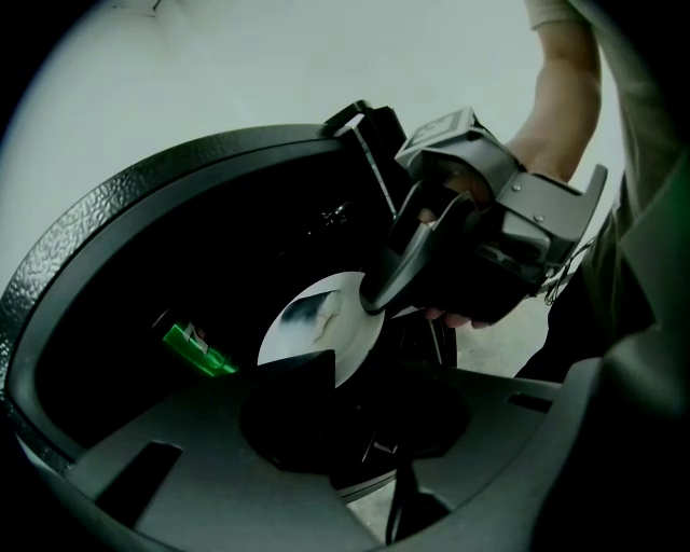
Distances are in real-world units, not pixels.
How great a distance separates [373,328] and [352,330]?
19mm

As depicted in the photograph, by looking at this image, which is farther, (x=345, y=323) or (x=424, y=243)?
(x=345, y=323)

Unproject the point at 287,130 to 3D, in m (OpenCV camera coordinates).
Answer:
(-0.046, -0.111, 0.098)

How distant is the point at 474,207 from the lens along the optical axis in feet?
0.271

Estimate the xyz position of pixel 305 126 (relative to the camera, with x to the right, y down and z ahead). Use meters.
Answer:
(-0.037, -0.132, 0.114)

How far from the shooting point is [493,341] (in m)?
0.688

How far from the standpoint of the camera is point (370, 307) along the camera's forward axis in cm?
11.5

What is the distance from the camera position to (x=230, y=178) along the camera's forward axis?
0.067 metres

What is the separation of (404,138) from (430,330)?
448mm

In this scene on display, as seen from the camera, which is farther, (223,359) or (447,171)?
(223,359)

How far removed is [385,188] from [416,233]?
179 mm

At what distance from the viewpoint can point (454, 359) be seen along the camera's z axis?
46.8 centimetres

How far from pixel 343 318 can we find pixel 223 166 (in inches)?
5.19

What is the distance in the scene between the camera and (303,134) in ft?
0.365

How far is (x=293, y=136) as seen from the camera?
10.3 centimetres

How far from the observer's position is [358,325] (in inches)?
4.84

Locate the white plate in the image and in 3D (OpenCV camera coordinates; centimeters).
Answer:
[319,322], at (-2.5, 4.4, 14.1)

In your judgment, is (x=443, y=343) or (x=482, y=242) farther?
(x=443, y=343)
